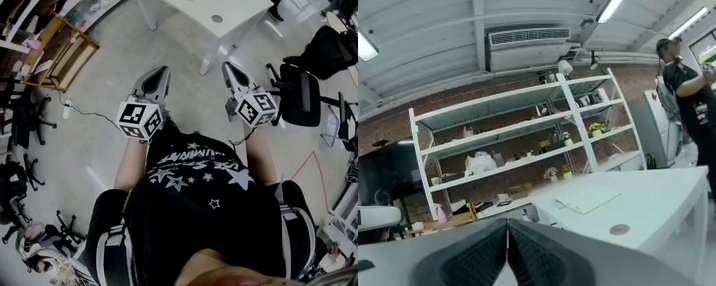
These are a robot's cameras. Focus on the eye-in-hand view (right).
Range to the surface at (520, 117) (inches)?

Around 95.8 in.

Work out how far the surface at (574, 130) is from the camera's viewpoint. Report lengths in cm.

Estimated at 268.9 cm.

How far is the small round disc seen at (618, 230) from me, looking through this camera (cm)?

It's 38.5 cm away.

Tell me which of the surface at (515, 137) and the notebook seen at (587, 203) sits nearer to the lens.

It looks like the notebook seen at (587, 203) is nearer.

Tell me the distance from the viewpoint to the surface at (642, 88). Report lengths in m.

I'd say 3.589 m.

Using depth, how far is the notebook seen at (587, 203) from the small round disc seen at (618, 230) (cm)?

Roughly 26.2 cm.

